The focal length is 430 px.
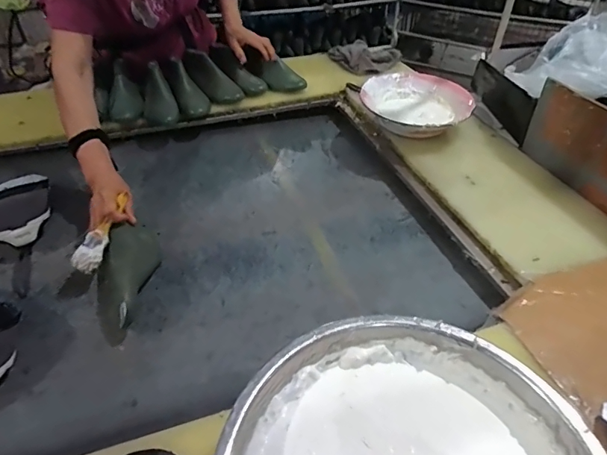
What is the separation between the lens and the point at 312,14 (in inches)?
73.48

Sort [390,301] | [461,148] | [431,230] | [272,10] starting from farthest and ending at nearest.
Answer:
[272,10] > [461,148] > [431,230] > [390,301]

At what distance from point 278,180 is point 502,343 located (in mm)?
571

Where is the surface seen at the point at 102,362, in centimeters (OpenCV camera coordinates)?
(-28.5, 19.2, 60.7)

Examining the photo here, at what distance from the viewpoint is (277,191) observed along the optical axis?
3.047 ft

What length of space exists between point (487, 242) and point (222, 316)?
462 mm

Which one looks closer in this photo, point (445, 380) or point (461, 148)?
point (445, 380)

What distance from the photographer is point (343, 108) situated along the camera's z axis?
1.125 meters

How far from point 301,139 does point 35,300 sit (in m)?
0.678

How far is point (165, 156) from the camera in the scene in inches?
39.93

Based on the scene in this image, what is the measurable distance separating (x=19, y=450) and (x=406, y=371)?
476 millimetres

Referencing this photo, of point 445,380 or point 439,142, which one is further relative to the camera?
point 439,142

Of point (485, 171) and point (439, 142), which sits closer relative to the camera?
point (485, 171)

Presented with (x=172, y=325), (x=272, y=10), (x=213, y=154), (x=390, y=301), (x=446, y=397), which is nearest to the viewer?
(x=446, y=397)

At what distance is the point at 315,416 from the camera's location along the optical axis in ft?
1.469

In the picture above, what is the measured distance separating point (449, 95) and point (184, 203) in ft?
2.240

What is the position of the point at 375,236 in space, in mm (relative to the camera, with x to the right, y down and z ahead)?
(139, 18, 825)

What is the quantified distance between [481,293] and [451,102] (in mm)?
535

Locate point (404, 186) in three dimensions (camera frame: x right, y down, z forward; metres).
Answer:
(0.218, -0.088, 0.926)

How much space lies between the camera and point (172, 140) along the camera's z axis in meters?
1.048

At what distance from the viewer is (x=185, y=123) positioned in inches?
41.03

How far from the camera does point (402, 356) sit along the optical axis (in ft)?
1.640

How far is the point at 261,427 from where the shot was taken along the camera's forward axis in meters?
0.432
